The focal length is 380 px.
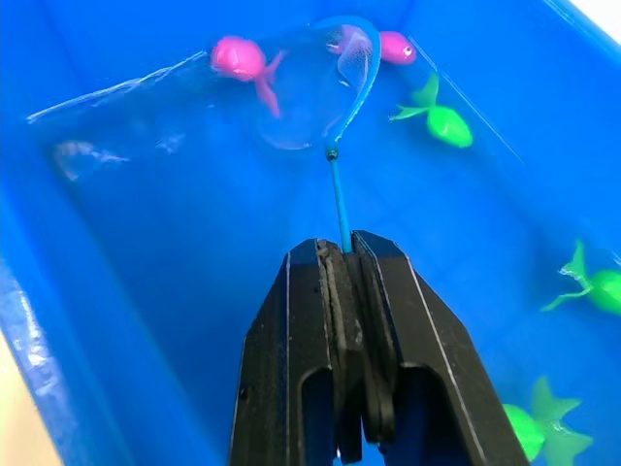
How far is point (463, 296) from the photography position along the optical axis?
16.1 centimetres

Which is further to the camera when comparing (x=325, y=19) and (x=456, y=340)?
(x=325, y=19)

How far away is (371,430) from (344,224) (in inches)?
2.52

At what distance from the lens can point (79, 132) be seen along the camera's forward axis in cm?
15.8

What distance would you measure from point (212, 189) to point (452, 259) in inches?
4.27

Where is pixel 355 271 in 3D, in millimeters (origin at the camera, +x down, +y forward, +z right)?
(8, 78, 9)

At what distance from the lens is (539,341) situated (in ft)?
0.511

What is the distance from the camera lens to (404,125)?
0.191 m

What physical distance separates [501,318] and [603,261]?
0.058 metres

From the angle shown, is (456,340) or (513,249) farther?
(513,249)

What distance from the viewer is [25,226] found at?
0.289ft

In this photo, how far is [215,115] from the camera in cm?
17.3

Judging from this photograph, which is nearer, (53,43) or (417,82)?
(53,43)

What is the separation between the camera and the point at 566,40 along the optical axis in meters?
0.151

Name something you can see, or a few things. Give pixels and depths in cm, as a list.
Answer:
- pink fish (243, 59): 16.7 cm

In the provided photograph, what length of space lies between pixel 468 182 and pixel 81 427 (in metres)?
0.176

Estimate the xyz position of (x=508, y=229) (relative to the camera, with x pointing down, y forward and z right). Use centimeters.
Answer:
(0.0, 17.6, 9.2)

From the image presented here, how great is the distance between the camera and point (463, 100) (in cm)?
19.1
